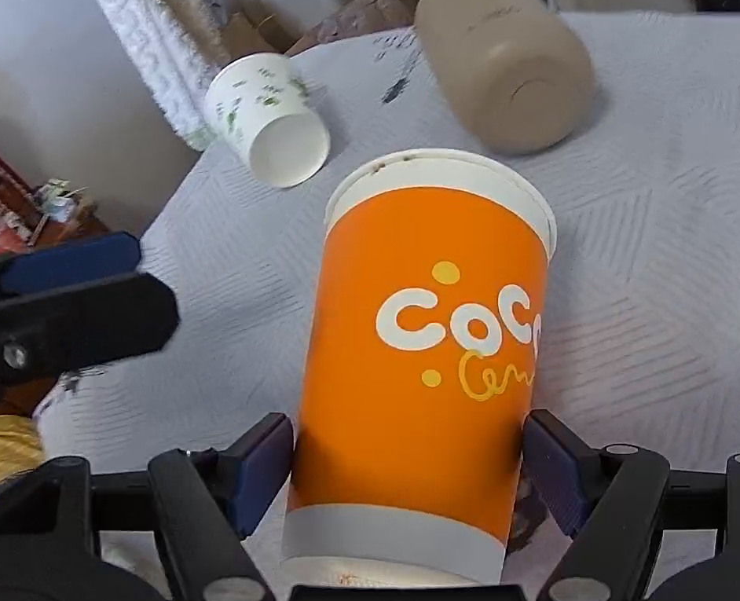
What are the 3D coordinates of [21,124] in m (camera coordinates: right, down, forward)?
(-0.823, -0.407, 1.157)

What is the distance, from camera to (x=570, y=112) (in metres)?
0.265

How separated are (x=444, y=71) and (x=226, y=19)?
1322 millimetres

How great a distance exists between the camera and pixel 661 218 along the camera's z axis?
0.233 meters

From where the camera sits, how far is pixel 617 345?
21.1cm

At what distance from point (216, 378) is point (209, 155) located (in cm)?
20.6

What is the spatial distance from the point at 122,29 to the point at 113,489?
942 mm

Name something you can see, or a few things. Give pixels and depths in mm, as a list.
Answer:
- orange paper cup [422, 366]: 141 mm
- beige tumbler [508, 60]: 245 mm
- white floral paper cup [272, 122]: 328 mm

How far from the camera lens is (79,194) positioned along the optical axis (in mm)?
1033

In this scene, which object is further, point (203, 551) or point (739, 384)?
point (739, 384)

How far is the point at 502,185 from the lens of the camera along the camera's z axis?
173mm

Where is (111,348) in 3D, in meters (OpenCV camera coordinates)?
(-0.058, 0.011, 0.123)

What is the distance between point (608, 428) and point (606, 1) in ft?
3.088

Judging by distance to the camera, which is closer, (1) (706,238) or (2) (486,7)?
(1) (706,238)

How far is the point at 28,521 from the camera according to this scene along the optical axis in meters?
0.073

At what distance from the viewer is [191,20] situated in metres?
0.874

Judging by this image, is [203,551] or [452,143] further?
[452,143]

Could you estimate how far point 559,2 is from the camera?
916 millimetres
